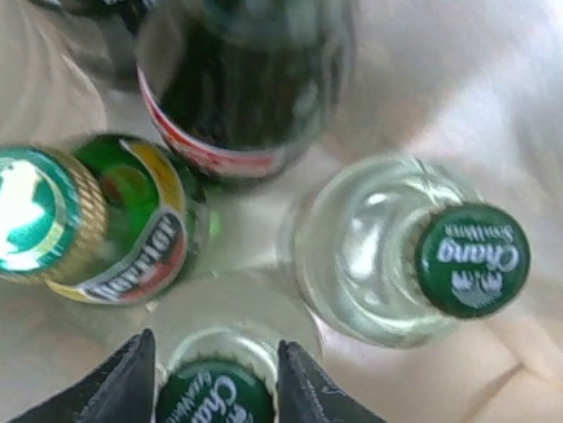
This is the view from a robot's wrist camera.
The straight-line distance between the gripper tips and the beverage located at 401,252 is 5.2cm.
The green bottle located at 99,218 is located 4.6cm from the end effector's fingertips.
